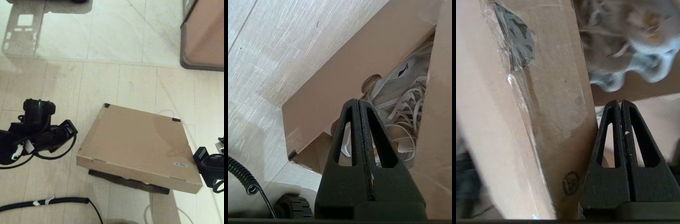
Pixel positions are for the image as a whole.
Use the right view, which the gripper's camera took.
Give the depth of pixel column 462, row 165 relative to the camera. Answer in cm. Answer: approx. 44.0 cm
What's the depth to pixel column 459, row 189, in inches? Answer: approx. 16.5 in
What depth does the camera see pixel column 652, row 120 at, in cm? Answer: approx. 58.3 cm
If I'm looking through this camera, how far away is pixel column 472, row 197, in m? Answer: approx. 0.429 m
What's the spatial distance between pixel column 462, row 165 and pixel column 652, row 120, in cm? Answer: approx. 49.3 cm
